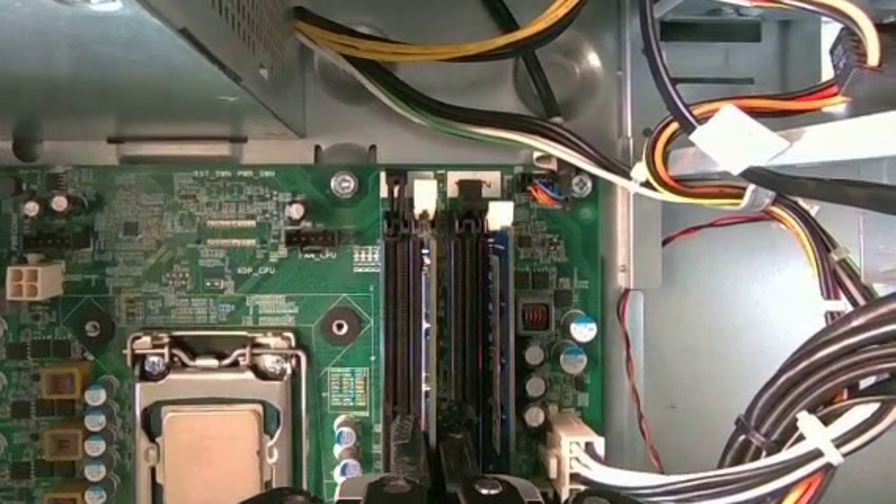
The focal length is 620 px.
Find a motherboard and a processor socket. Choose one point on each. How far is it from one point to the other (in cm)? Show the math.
Motherboard: pixel (207, 241), depth ≈ 18.9 cm
Processor socket: pixel (214, 451), depth ≈ 18.3 cm
Gap across the image ≈ 6.2 cm
Depth gap = 18.9 - 18.3 = 0.6 cm
Straight-line distance = √(gap across the image² + depth gap²) = √(6.2² + 0.6²) = 6.2 cm
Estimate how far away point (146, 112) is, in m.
0.14
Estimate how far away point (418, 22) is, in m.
0.20
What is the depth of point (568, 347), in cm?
18.4
